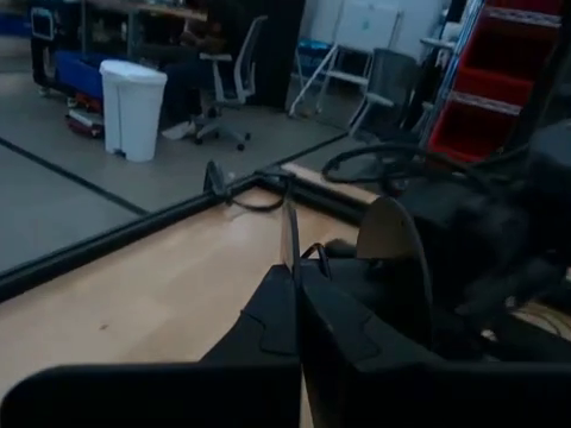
**Question:** Work out whether the spot at (372, 30) or the spot at (8, 253) is the more distant one.
a. the spot at (372, 30)
b. the spot at (8, 253)
**Answer:** a.

**Question:** what depth is the spot at (161, 156) at
a. 19 ft
b. 5 ft
c. 10 ft
**Answer:** c.

**Question:** Quick check: how far is the spot at (225, 51) from the spot at (87, 215)?
a. 4 ft
b. 9 ft
c. 6 ft
**Answer:** c.

